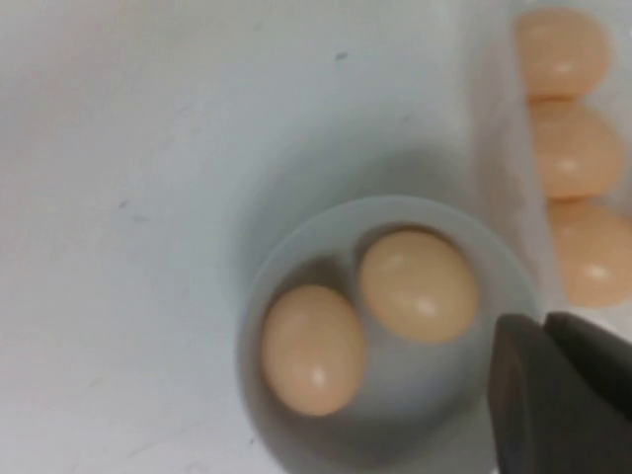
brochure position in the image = Not in this picture
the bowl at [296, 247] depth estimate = 26 centimeters
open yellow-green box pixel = Not visible
